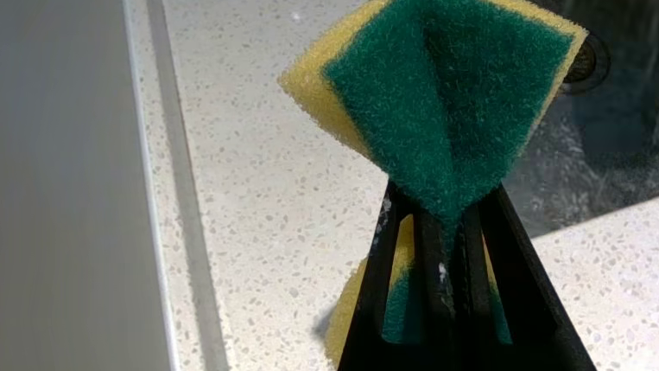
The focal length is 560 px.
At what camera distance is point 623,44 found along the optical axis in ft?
2.202

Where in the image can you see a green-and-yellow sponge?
(445,83)

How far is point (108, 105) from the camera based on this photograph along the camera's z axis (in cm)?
30.7

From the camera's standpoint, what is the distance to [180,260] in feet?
0.999

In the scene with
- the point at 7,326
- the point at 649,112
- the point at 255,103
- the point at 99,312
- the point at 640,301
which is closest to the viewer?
the point at 7,326

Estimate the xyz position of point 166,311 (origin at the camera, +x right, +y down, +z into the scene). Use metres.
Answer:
(-0.079, 0.062, 0.286)

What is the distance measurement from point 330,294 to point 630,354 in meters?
0.169

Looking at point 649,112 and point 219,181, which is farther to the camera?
point 649,112

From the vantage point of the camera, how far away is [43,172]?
0.217 m

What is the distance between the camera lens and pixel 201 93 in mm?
413

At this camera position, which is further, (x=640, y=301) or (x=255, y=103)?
(x=255, y=103)

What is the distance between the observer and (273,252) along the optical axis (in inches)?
13.60

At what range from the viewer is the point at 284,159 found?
0.378m

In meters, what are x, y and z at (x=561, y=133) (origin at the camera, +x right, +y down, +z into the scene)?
(0.262, -0.058, 0.608)

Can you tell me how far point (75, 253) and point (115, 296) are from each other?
0.097 ft

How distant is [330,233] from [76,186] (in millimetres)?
153

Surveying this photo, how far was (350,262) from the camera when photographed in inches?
13.15

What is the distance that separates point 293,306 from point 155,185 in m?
0.103
